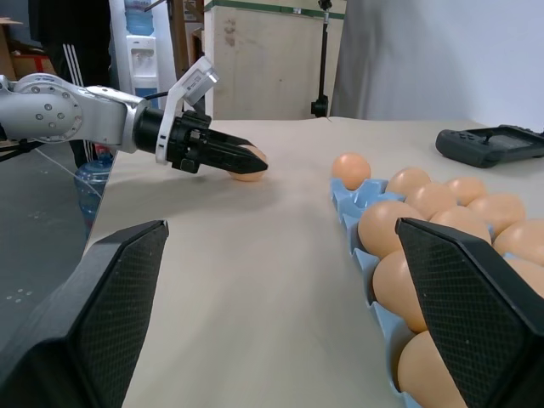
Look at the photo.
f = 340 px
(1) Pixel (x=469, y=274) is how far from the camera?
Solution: 6.9 centimetres.
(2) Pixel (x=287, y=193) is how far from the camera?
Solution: 36.4 centimetres.
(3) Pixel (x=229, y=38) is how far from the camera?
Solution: 100.7 centimetres.
